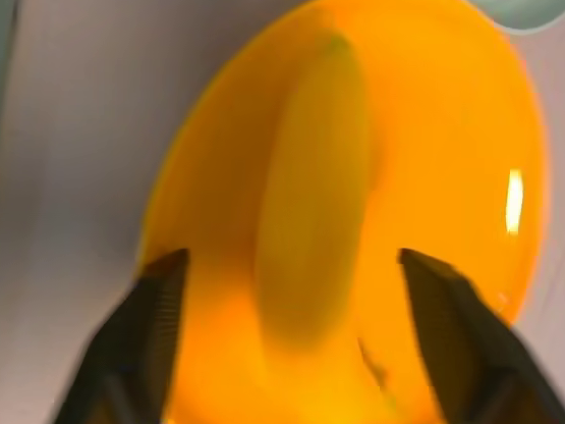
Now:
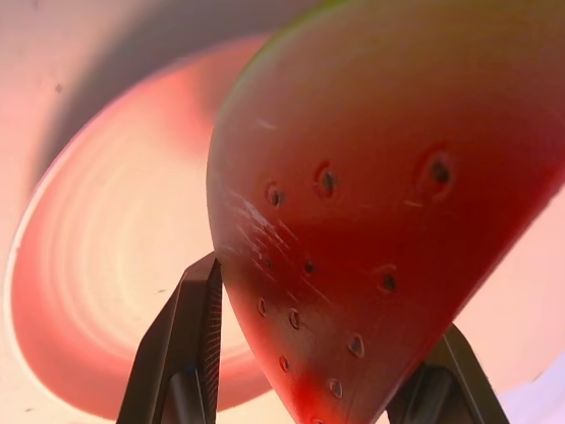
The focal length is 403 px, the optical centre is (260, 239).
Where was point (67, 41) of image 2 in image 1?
out of view
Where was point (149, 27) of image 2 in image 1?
out of view
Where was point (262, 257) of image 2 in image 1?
moved
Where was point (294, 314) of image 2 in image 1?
moved
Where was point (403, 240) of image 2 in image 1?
moved
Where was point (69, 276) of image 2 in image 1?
out of view
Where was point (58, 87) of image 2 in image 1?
out of view
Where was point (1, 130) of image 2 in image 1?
out of view
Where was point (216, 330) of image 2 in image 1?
on the gripper
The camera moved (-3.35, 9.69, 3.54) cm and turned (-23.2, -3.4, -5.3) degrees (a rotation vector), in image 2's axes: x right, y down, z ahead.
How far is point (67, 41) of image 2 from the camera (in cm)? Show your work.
Match in image 1: out of view, so can't triangulate
Estimated depth ≈ 11.5 cm
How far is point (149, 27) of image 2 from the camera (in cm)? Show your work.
Match in image 1: out of view, so can't triangulate
Estimated depth ≈ 12.1 cm
